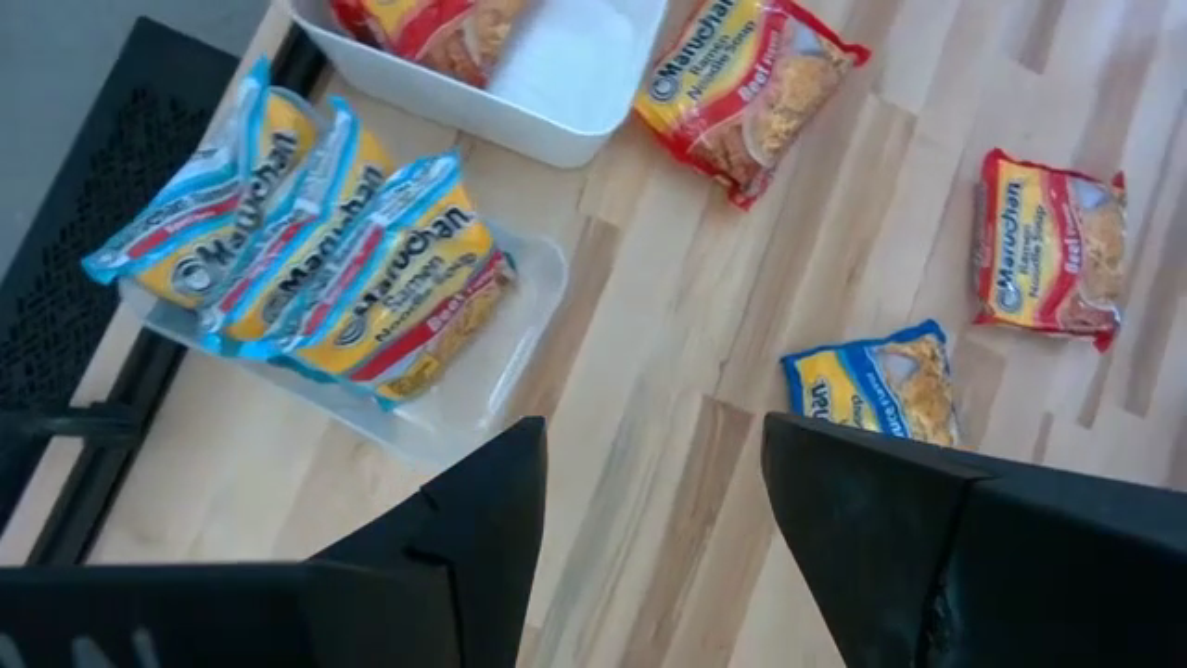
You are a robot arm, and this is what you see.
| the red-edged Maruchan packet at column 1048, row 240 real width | 112 mm |
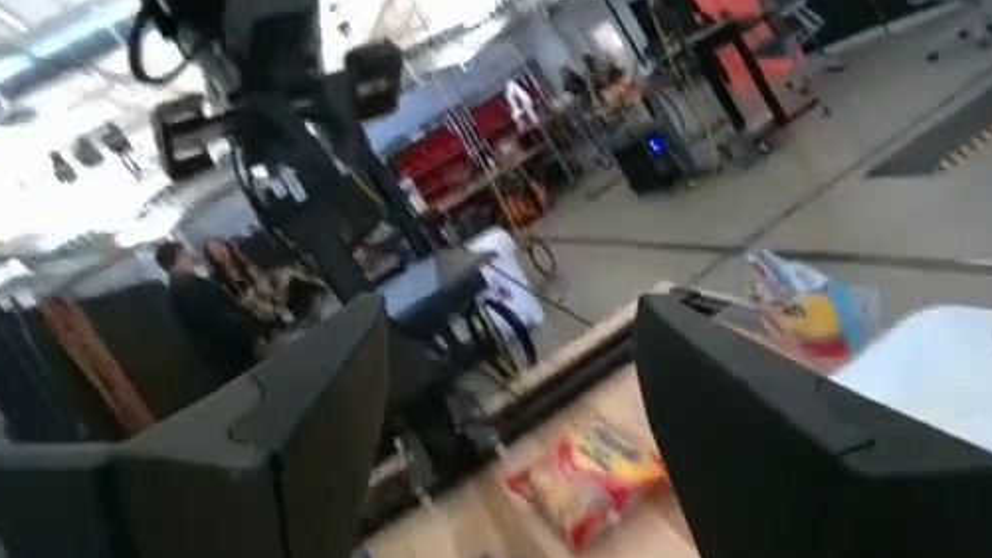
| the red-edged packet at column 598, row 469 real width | 111 mm |
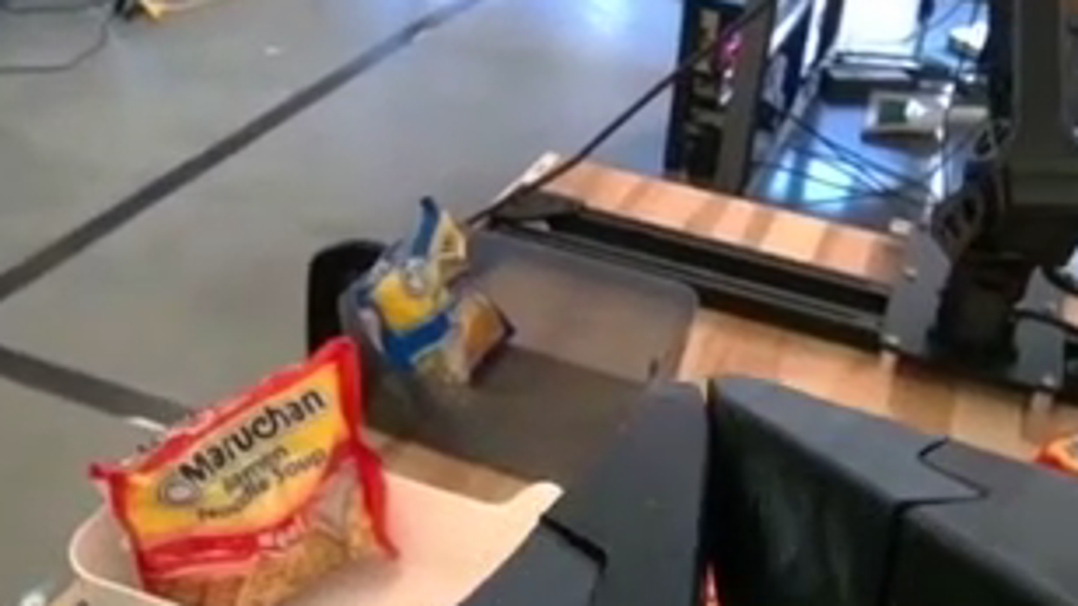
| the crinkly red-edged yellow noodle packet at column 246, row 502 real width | 119 mm |
